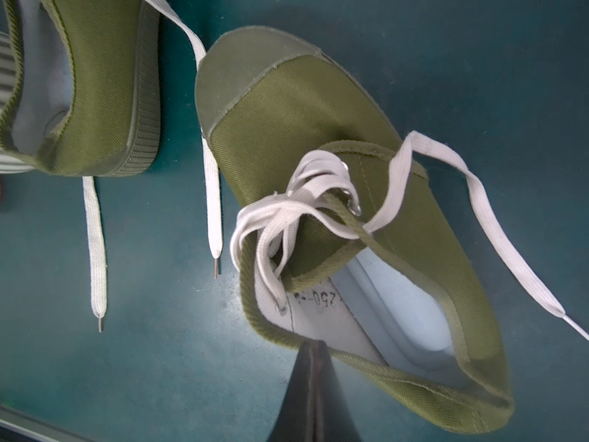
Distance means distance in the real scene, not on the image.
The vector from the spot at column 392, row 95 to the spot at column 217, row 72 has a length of 4.6 in.
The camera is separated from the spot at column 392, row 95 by 6.7 in.
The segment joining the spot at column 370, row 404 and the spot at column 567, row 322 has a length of 6.1 in.
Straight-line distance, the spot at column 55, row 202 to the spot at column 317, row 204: 12.0 in.
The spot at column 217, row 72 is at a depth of 6.1 in.
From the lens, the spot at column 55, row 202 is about 10.6 in away.
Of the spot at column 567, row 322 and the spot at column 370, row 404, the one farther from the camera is the spot at column 370, row 404.
